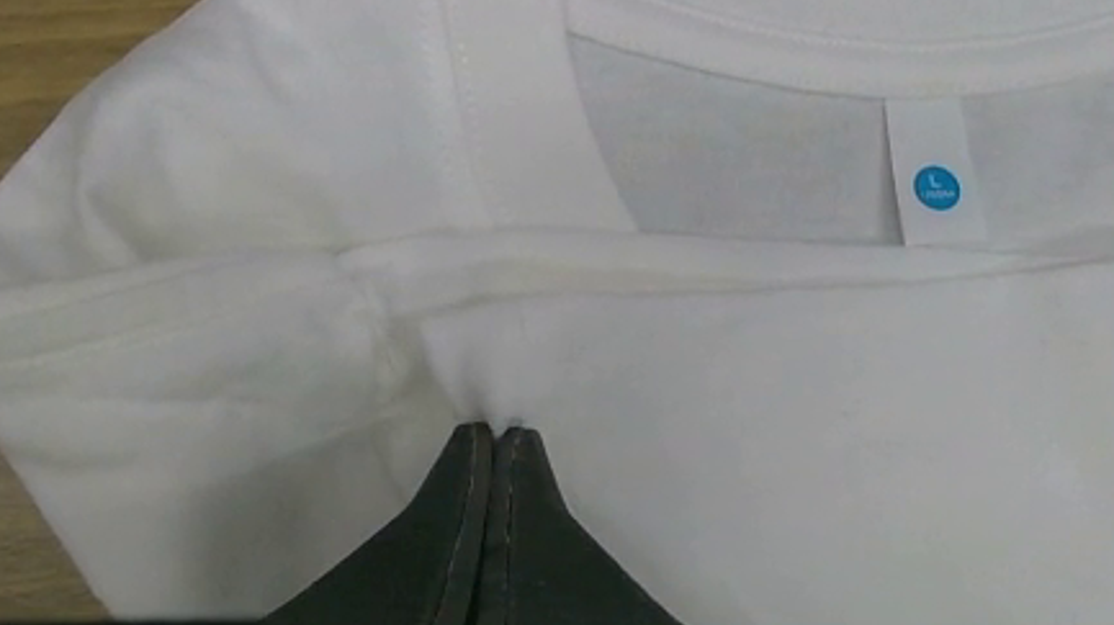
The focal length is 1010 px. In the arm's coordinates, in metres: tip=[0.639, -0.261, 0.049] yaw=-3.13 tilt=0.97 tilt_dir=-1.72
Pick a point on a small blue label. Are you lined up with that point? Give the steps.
Small blue label: at (937, 191)
Where the gripper would land if it went straight down: (487, 450)
Error right in the image ~ 0.083 m
Error up in the image ~ 0.045 m
Image right, in the arm's axes = (cos(yaw), sin(yaw)) = (cos(-3.13), sin(-3.13)) = (-1.000, -0.012)
Image up, in the arm's axes = (-sin(yaw), cos(yaw)) = (0.012, -1.000)
Move = error right * image right + error up * image up = 0.083 * (-1.000, -0.012) + 0.045 * (0.012, -1.000) = (-0.082, -0.046) m
New position = tip + move = (0.639, -0.261) + (-0.082, -0.046) = (0.557, -0.307) m
Length of the move = sqrt((-0.082)**2 + (-0.046)**2) = 0.094 m
Lined up (within 0.02 m)? 0.094 >= 0.02, so no
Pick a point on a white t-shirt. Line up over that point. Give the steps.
White t-shirt: at (909, 289)
Where the gripper would land if it went straight down: (487, 450)
Error right in the image ~ 0.074 m
Error up in the image ~ 0.026 m
Image right, in the arm's axes = (cos(yaw), sin(yaw)) = (cos(-3.13), sin(-3.13)) = (-1.000, -0.012)
Image up, in the arm's axes = (-sin(yaw), cos(yaw)) = (0.012, -1.000)
Move = error right * image right + error up * image up = 0.074 * (-1.000, -0.012) + 0.026 * (0.012, -1.000) = (-0.074, -0.027) m
New position = tip + move = (0.639, -0.261) + (-0.074, -0.027) = (0.565, -0.288) m
Length of the move = sqrt((-0.074)**2 + (-0.027)**2) = 0.079 m
Lined up to begin with (within 0.02 m)? 0.079 >= 0.02, so no
